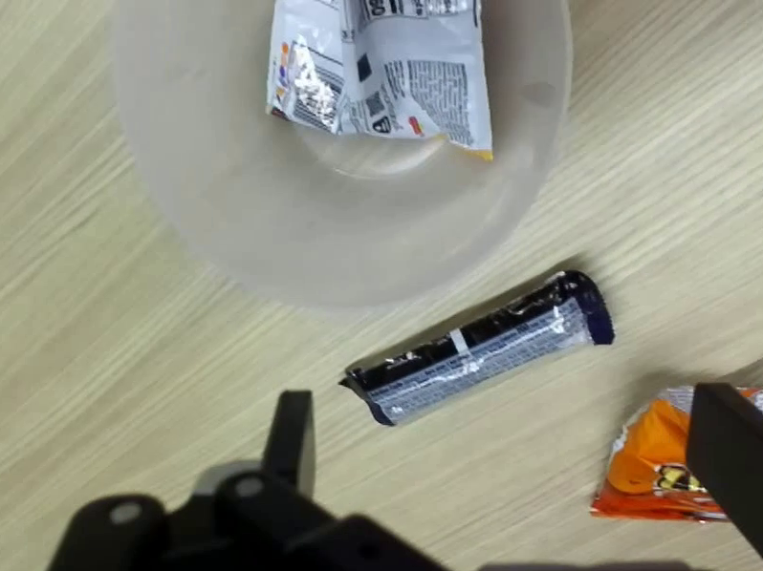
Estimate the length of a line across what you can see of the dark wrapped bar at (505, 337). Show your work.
True size ≈ 15.3 cm
Edge pixels: (357, 394), (603, 300)
Size in pixels = √((603 − 357)² + (394 − 300)²) = 263 px
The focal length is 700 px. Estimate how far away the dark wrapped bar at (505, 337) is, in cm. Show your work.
Depth = focal length × true size / size in pixels = 700 × 15.3 / 263 = 40.7 cm
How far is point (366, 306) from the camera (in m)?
0.320
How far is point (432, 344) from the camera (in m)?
0.402
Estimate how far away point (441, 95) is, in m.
0.337
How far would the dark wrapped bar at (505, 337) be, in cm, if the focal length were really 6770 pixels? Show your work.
Depth = focal length × true size / size in pixels = 6770 × 15.3 / 263 = 393.8 cm
